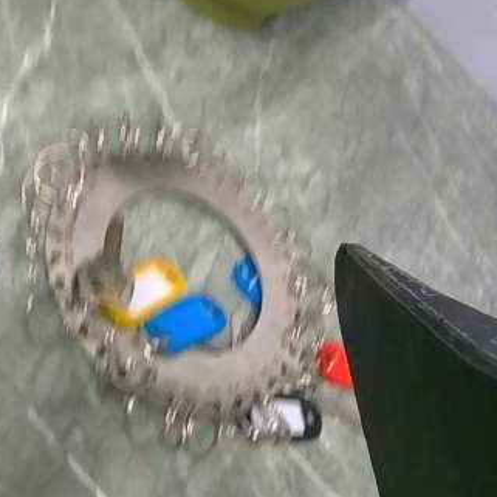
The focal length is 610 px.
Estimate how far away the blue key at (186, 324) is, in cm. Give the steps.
Physical size ~ 2.0 cm
Edge pixels: (174, 305), (199, 344)
Size in the image = sqrt((199 - 174)**2 + (344 - 305)**2) = 46 px
Distance = focal length * physical size / size in the image = 610 * 2.0 / 46 = 26.5 cm
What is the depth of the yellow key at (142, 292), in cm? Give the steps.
Physical size ~ 1.9 cm
Edge pixels: (133, 279), (157, 313)
Size in the image = sqrt((157 - 133)**2 + (313 - 279)**2) = 42 px
Distance = focal length * physical size / size in the image = 610 * 1.9 / 42 = 27.6 cm
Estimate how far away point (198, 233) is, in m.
0.315
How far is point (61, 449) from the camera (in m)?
0.221
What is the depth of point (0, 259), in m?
0.248
